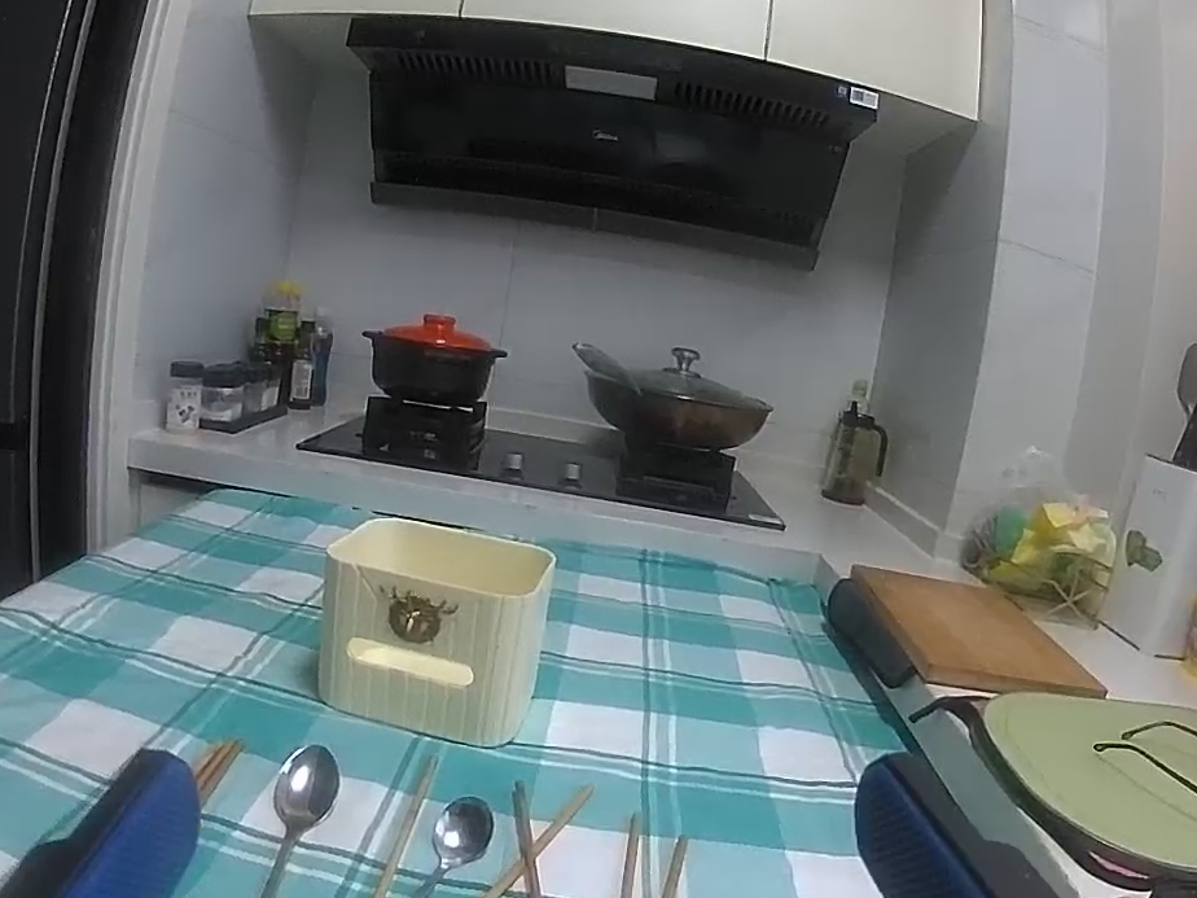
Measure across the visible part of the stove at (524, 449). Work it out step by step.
Actual span ~ 70.6 cm
Endpoints: (354, 421), (755, 488)
Apparent span = sqrt((755 - 354)**2 + (488 - 421)**2) = 407 px
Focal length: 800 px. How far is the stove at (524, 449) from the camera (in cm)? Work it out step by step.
Distance = focal length * actual span / apparent span = 800 * 70.6 / 407 = 138.8 cm
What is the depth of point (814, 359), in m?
1.514
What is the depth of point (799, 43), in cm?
104.1
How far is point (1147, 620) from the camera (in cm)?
78.5
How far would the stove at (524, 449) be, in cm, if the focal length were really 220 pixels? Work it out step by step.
Distance = focal length * actual span / apparent span = 220 * 70.6 / 407 = 38.2 cm
